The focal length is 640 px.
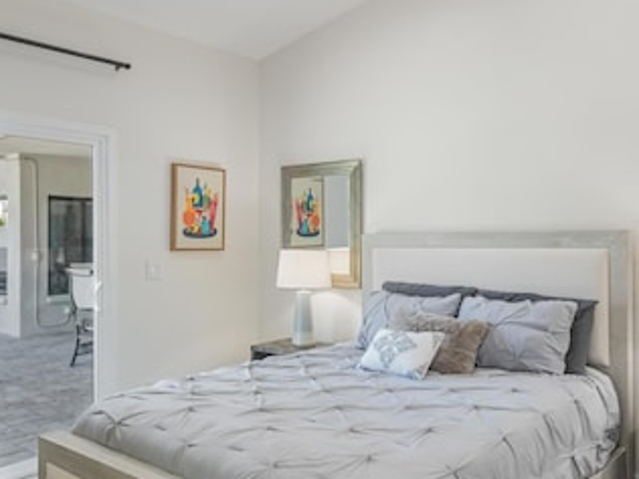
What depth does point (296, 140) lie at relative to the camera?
4.71 metres

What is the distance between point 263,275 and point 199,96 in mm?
1371

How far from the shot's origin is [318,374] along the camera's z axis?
115 inches

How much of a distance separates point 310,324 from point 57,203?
1.76 meters

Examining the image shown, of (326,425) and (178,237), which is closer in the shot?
(326,425)

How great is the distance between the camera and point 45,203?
12.8ft

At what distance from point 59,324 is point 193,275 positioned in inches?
35.8

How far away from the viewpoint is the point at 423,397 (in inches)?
98.0

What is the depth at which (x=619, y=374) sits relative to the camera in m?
3.15

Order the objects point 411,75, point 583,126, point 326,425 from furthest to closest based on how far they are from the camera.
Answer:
point 411,75
point 583,126
point 326,425

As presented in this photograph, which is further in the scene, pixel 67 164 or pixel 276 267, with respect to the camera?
pixel 276 267

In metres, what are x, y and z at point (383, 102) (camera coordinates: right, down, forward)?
(0.41, -0.88, 4.26)

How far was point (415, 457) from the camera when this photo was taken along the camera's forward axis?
1782 mm

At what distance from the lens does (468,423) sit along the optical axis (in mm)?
2112

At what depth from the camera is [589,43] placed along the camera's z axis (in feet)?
11.3

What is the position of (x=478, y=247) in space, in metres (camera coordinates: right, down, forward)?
(0.90, 0.05, 3.65)

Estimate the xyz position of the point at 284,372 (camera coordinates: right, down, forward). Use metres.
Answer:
(-0.17, 0.63, 2.96)

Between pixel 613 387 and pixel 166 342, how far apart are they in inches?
105

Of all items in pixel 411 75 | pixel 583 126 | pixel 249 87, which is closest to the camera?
pixel 583 126

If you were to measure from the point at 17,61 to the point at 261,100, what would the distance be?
1.88 m

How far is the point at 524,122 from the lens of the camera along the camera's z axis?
11.9 feet

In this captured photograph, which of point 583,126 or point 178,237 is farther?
point 178,237

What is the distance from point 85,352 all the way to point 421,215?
2.32 m
